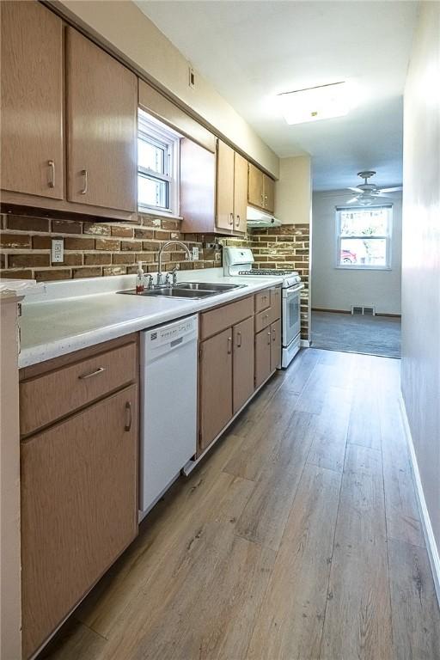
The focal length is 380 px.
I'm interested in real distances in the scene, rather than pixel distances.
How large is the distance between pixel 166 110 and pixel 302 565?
7.91 ft

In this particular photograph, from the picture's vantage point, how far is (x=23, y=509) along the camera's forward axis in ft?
3.10

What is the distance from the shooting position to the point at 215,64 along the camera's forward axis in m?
2.48

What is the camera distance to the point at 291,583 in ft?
4.44

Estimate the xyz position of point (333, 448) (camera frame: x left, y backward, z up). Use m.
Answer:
(-0.71, -2.34, -0.74)

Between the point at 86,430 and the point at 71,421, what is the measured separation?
8 centimetres

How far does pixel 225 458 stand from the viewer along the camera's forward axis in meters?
2.21

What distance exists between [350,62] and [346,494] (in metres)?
2.64

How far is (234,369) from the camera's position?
2490 mm

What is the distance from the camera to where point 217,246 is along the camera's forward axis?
3.79m

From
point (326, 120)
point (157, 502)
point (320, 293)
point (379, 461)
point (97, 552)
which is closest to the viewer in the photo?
point (97, 552)

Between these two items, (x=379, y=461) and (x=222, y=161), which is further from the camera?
(x=222, y=161)

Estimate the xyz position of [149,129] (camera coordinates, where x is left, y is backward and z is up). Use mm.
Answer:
(468, -2475, 1324)

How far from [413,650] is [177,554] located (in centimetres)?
83

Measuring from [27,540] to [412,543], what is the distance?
4.79 feet

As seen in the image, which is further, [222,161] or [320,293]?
[320,293]

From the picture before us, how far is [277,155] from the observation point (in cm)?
456

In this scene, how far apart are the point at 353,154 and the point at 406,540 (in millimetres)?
4379

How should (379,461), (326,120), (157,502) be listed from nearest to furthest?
(157,502) < (379,461) < (326,120)

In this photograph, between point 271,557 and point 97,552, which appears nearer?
point 97,552

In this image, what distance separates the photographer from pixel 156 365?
1548mm

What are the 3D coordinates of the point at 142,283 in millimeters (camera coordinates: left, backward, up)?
(499, -2408, 301)

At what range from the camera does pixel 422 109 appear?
6.27 ft
